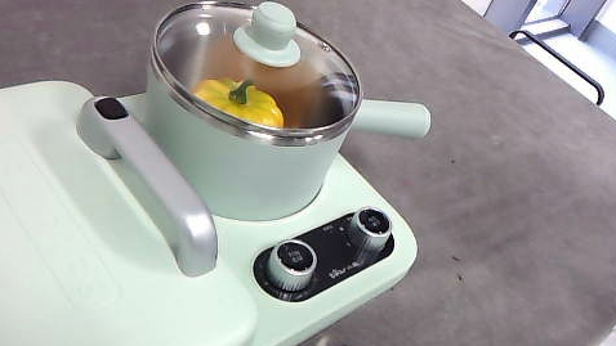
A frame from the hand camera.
If a cursor moved straight across the picture from right to left, would it pass the silver handle at (110,130) before the lid at (257,103)?

No.

If the arm picks up objects in order from the left of the image to the right, which does it grab first, the mint-green knob at (264,40) or the silver handle at (110,130)?

The silver handle.

If each were laid down on its own shelf, which would need the longer shelf, the mint-green knob at (264,40) or the lid at (257,103)?

The lid.

If each were laid down on its own shelf, which would need the longer shelf, the lid at (257,103) or the mint-green knob at (264,40)?

The lid.

